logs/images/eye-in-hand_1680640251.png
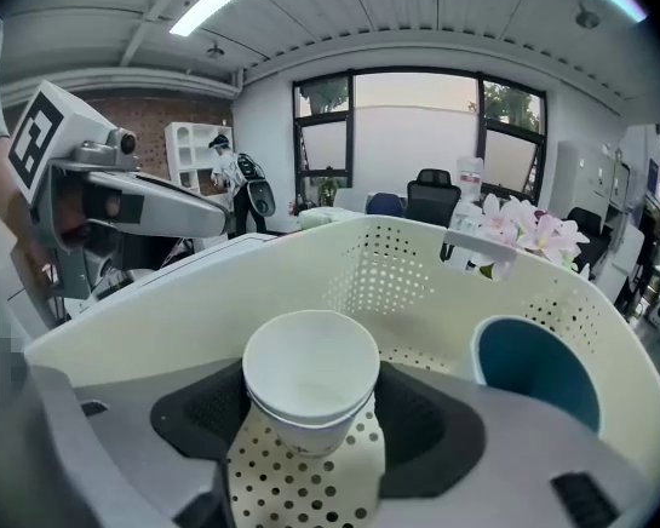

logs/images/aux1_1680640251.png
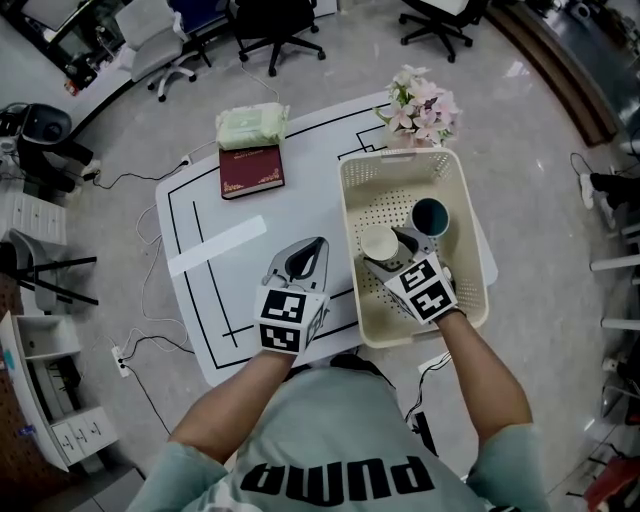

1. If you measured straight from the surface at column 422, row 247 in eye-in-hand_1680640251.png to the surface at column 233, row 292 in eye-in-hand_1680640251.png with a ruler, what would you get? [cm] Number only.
18
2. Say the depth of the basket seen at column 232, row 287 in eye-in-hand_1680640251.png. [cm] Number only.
10
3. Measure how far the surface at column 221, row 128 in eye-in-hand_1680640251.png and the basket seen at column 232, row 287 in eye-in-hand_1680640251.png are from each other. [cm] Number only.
336
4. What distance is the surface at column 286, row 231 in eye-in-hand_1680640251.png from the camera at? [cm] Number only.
310
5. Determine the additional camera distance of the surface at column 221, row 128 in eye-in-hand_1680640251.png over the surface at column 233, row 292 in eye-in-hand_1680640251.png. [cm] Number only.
209
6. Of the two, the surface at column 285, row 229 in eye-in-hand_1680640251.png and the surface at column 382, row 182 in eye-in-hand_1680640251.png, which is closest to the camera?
surface at column 382, row 182 in eye-in-hand_1680640251.png
